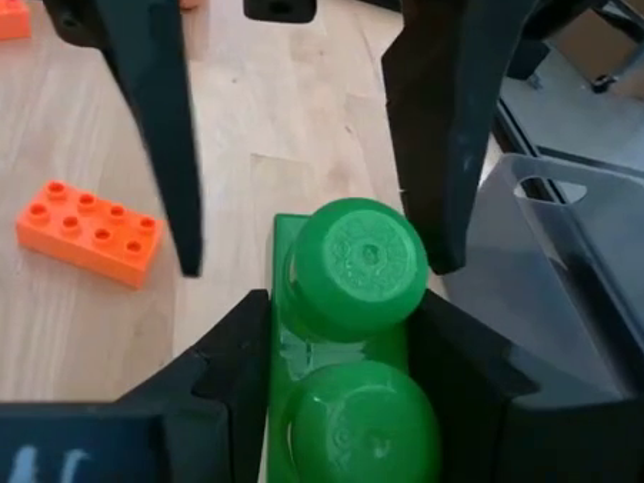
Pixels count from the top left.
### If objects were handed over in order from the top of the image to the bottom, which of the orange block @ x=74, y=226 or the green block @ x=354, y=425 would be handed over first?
The orange block

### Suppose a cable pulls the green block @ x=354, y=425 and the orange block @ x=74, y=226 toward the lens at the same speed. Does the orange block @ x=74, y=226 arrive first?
No

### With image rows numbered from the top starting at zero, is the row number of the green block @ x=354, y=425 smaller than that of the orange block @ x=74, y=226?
No

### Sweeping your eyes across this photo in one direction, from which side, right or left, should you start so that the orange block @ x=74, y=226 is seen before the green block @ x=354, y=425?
Left

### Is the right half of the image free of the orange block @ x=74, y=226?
Yes

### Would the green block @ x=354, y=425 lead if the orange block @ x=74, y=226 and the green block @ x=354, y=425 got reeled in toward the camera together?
Yes

